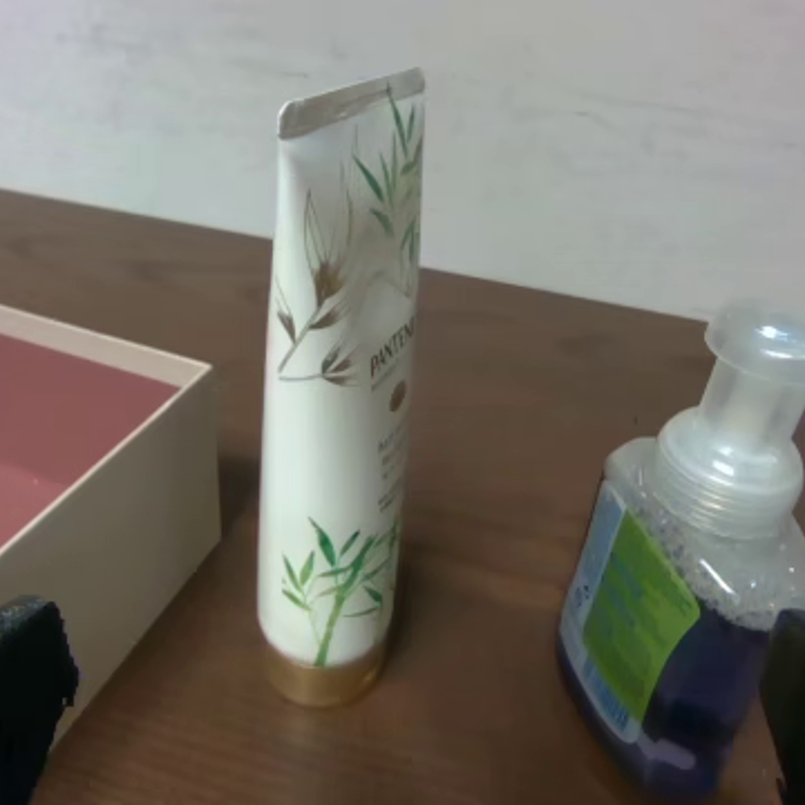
1. What is the Euclidean distance from the gripper fingertips to the soap pump bottle at pixel (696, 562)? Give it in cm. Return JSON.
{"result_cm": 13.7}
